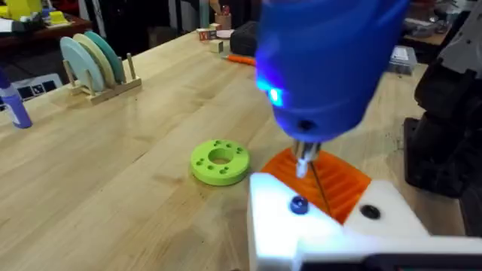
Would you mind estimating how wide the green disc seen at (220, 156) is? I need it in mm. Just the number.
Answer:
85
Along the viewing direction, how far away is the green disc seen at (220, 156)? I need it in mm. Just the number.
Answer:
427
